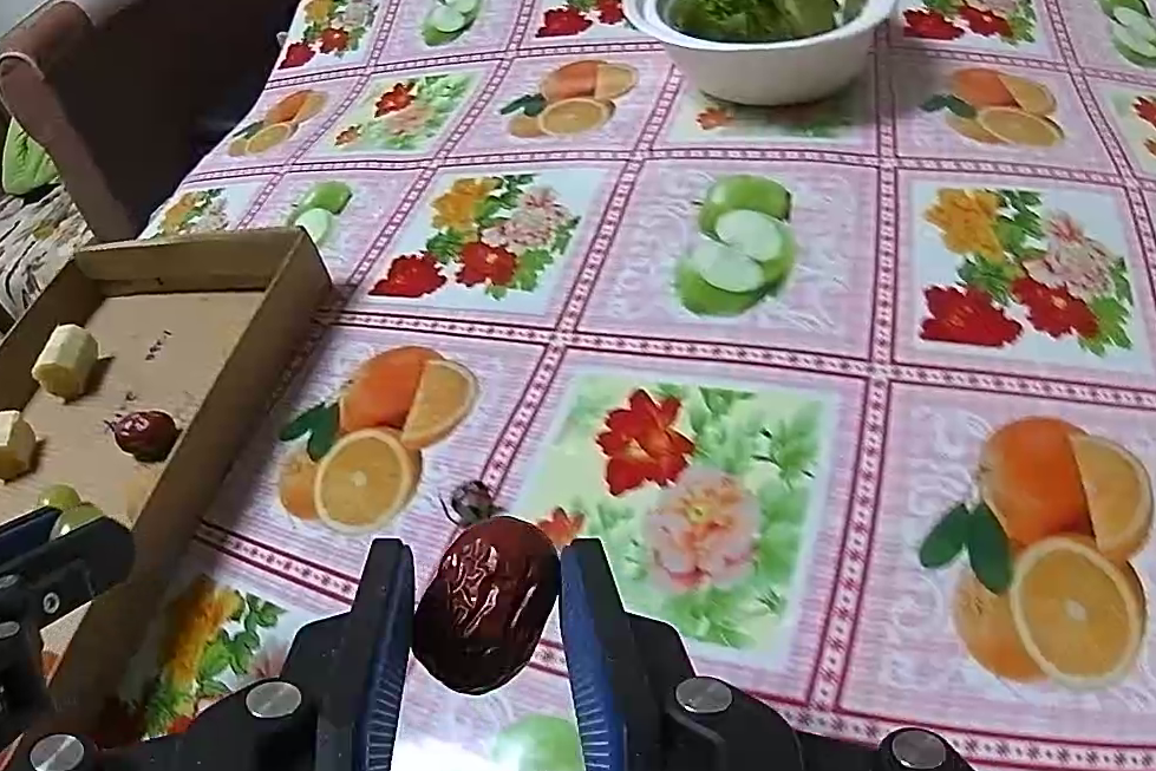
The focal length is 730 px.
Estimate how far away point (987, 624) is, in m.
0.155
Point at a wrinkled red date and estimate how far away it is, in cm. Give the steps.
Position in the image: (484, 607)
Edges: (434, 577), (540, 631)
Apparent span = sqrt((540 - 434)^2 + (631 - 577)^2) = 119 px
Physical span: about 2.0 cm
Distance = focal length * physical span / apparent span = 730 * 2.0 / 119 = 12.3 cm
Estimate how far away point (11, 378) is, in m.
0.379
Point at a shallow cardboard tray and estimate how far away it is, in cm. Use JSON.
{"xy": [196, 325], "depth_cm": 37.5}
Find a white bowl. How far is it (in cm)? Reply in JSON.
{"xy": [779, 70], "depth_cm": 30.3}
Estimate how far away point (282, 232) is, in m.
0.343
